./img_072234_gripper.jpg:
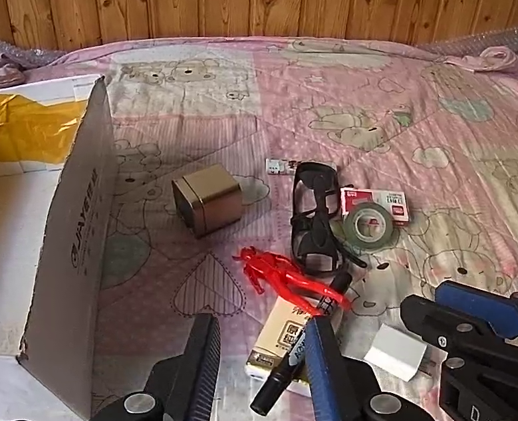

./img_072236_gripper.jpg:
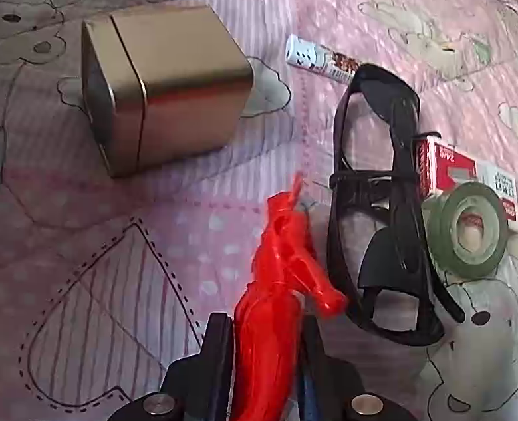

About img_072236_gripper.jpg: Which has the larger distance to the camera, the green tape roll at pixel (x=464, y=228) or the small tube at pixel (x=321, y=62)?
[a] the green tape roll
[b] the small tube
b
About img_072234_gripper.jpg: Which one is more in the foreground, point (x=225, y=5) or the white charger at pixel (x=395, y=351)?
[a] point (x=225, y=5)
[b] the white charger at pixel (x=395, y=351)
b
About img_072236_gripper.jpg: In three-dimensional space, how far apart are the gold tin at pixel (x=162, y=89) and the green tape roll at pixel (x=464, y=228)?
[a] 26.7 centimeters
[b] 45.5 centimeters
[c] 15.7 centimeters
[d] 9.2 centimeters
c
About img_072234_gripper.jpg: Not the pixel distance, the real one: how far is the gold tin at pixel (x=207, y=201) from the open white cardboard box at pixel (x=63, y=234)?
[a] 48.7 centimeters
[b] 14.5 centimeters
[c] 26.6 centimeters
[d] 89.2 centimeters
b
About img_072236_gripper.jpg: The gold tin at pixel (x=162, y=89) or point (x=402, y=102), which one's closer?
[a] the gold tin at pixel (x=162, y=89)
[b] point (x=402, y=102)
a
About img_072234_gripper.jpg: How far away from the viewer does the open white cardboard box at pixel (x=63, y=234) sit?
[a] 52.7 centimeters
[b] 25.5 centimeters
b
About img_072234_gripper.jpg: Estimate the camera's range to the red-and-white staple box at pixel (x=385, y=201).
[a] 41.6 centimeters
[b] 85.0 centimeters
a
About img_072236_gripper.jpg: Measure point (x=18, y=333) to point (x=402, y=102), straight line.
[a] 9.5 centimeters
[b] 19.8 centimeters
b
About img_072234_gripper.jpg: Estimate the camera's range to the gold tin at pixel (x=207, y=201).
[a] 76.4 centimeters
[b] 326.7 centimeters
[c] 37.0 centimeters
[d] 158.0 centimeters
c
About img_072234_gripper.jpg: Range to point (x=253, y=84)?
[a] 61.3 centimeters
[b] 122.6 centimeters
a
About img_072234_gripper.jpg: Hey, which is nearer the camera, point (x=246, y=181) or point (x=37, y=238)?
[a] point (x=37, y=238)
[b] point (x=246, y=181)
a
